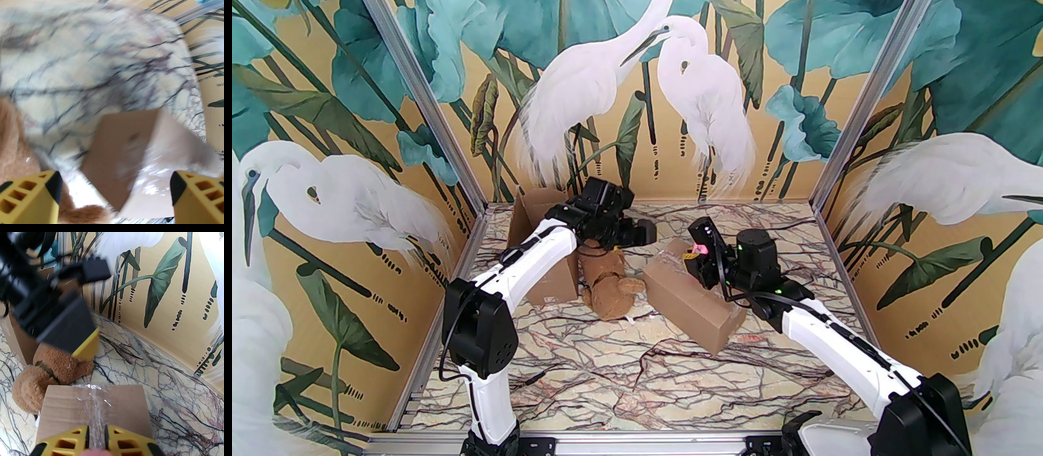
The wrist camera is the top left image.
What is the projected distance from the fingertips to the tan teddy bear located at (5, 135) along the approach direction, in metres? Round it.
roughly 0.03 metres
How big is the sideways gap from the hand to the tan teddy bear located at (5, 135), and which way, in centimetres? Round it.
10 centimetres left
